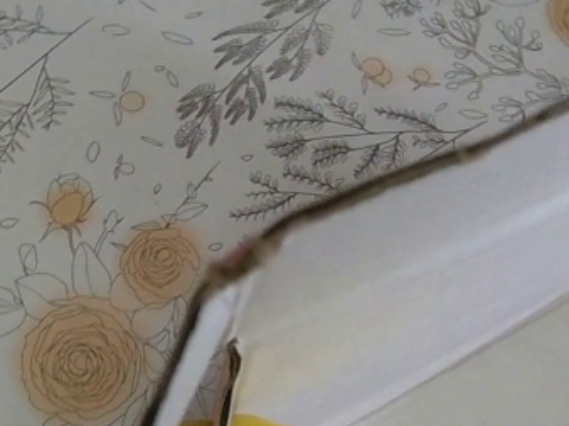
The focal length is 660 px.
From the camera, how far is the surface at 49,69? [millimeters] roughly 242 millimeters
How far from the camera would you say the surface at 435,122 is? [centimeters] roughly 26.9 centimeters
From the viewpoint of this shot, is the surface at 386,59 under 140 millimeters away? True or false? false
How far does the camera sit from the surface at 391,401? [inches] roughly 8.7 inches
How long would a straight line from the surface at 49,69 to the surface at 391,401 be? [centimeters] roughly 17.2 centimeters
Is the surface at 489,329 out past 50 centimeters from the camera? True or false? false
